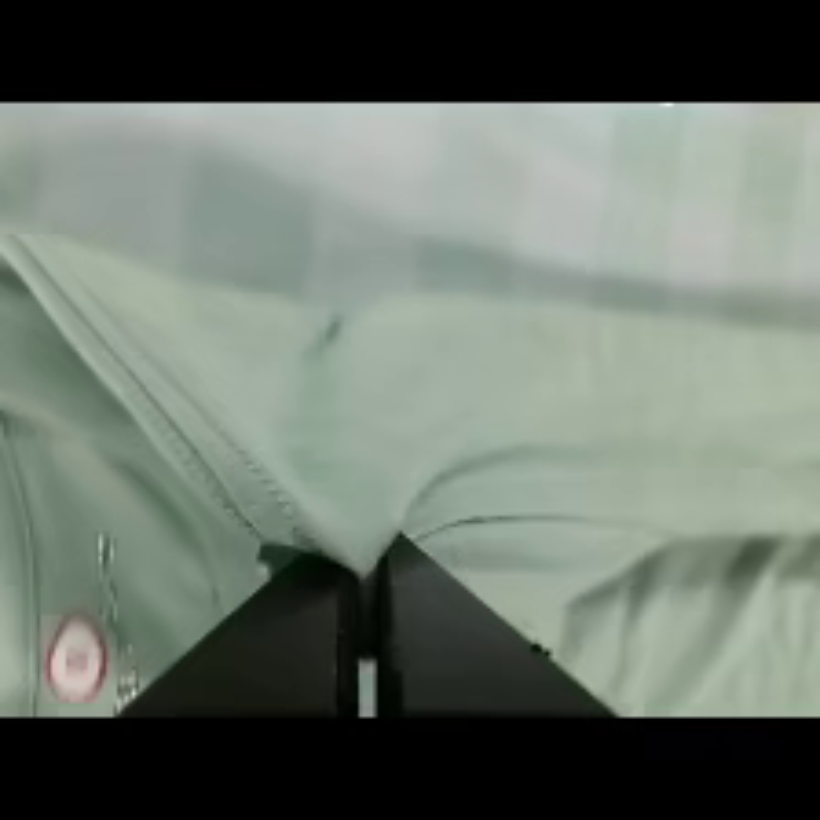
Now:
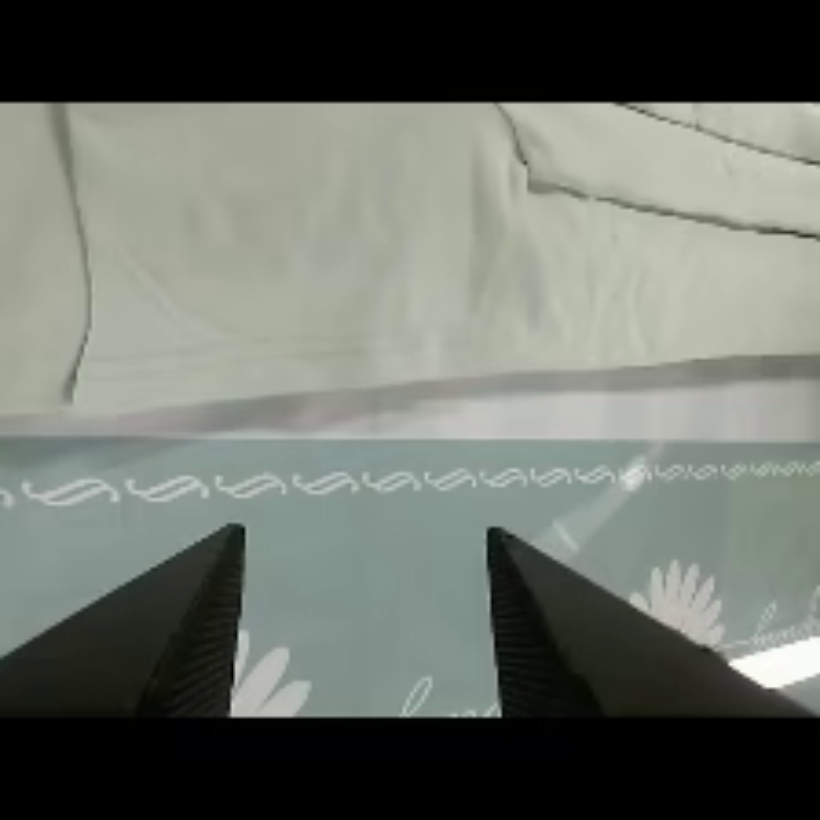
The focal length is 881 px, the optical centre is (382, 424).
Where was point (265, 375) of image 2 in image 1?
out of view
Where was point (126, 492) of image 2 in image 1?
out of view
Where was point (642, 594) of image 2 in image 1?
out of view
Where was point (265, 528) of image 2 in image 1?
out of view
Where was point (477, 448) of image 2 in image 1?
out of view
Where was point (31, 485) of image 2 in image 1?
out of view
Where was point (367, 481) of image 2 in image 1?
out of view
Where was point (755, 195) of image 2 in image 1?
out of view
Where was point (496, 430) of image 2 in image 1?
out of view
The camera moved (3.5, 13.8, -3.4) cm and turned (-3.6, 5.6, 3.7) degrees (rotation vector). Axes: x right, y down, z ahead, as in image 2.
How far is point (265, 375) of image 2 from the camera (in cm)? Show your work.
In image 1: out of view, so can't triangulate
Depth by eye ≈ 33.9 cm
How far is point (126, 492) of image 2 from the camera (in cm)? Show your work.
In image 1: out of view, so can't triangulate
Depth by eye ≈ 30.9 cm
